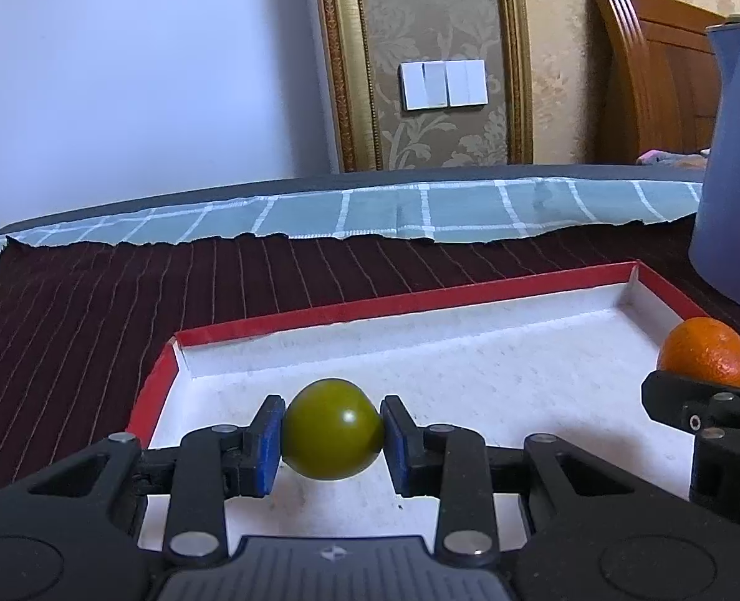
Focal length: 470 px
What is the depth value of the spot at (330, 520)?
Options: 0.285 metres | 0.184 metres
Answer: 0.184 metres
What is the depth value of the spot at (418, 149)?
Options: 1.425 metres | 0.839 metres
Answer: 0.839 metres
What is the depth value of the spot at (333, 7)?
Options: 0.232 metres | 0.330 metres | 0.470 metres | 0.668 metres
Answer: 0.668 metres
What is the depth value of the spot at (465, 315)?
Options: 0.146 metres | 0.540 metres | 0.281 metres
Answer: 0.281 metres
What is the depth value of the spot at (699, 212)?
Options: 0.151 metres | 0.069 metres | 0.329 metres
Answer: 0.329 metres
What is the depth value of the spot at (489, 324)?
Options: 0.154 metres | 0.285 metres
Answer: 0.285 metres
